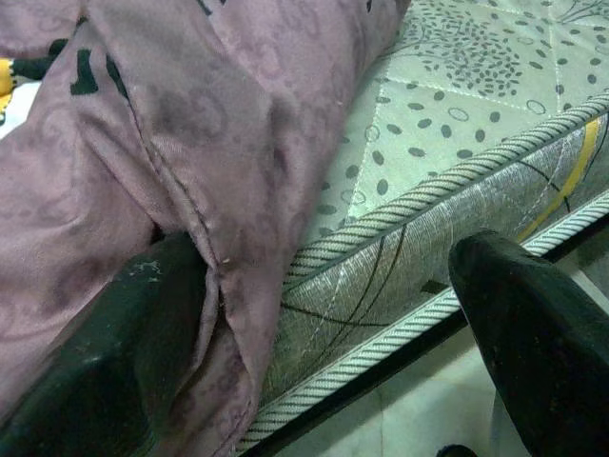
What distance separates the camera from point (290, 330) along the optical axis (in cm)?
15.1

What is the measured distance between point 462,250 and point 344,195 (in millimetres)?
75

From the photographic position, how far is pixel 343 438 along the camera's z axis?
53.6 cm

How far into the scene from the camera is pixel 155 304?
0.068 meters

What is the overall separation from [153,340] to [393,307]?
14.0cm

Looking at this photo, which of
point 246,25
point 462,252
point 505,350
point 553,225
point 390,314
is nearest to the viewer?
point 505,350

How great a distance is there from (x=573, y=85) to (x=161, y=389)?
0.260 meters

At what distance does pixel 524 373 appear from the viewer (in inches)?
2.79

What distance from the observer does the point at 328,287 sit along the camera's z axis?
0.506 feet

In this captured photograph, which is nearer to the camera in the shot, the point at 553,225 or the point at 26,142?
the point at 26,142

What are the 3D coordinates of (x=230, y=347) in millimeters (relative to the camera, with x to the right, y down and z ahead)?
(-19, 30, 95)

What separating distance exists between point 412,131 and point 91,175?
150 millimetres

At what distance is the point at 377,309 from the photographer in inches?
7.06

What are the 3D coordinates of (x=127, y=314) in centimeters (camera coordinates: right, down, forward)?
(-2.9, 1.4, 6.3)

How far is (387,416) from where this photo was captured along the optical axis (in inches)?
21.71

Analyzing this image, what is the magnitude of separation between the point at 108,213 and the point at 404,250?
123 millimetres

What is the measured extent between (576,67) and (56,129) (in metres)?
0.272

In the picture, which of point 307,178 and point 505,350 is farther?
point 307,178

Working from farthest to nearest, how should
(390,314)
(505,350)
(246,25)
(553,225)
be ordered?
(553,225) → (390,314) → (246,25) → (505,350)

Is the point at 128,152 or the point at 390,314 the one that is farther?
the point at 390,314

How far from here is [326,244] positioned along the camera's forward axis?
6.04 inches

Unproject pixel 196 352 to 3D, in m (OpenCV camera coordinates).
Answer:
(-0.024, 0.027, 0.084)

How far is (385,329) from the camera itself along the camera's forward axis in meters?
0.196
